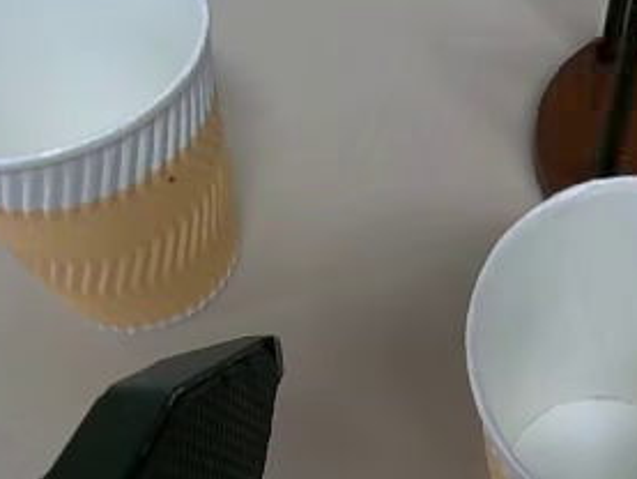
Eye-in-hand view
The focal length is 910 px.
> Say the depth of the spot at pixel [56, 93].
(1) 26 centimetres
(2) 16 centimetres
1
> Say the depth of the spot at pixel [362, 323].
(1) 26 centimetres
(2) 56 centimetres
1
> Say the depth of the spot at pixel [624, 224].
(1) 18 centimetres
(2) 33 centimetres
1
